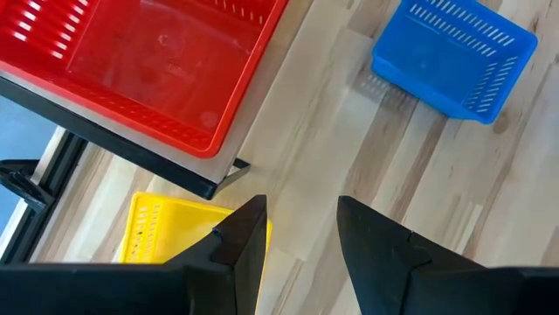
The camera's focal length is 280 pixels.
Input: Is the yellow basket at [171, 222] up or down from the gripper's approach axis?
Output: down
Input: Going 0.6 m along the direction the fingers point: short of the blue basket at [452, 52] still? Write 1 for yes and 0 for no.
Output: 0
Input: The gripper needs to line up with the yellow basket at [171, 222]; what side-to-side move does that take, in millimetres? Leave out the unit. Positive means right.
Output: -151
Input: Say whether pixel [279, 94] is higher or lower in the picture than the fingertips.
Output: higher
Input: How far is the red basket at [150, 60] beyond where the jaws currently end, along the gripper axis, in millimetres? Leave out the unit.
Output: 133
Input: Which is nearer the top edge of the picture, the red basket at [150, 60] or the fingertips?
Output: the red basket at [150, 60]
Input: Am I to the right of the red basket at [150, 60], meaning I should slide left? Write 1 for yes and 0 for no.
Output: 1
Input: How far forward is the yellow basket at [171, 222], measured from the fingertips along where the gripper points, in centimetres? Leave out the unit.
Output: 21.4
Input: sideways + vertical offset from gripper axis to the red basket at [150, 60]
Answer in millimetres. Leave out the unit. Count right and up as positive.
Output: (-112, 53)
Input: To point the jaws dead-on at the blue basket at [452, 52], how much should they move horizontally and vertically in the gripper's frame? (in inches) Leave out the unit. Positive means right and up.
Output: (8.4, 2.5)
